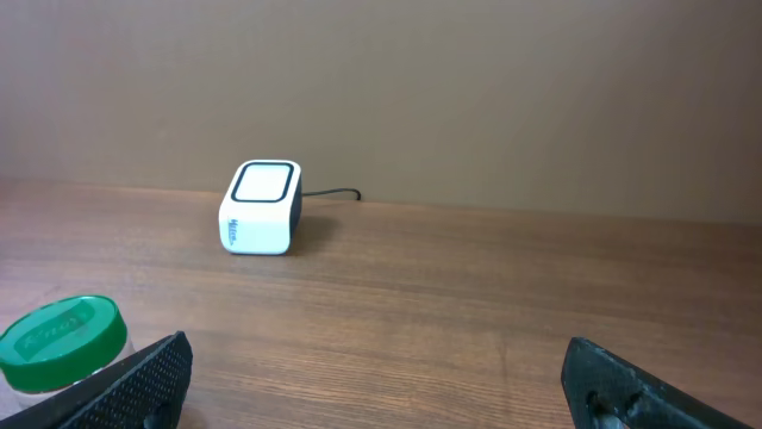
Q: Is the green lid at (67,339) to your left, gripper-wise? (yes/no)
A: yes
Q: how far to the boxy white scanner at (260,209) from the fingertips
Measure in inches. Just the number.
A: 16.2
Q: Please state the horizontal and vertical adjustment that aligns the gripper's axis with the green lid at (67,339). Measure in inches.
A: 7.8 to the left, 4.0 down
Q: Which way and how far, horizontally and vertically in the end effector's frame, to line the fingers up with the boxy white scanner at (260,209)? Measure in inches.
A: 5.8 to the left, 4.8 down
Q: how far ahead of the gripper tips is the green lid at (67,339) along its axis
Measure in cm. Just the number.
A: 11.4
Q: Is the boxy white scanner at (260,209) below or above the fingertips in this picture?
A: above
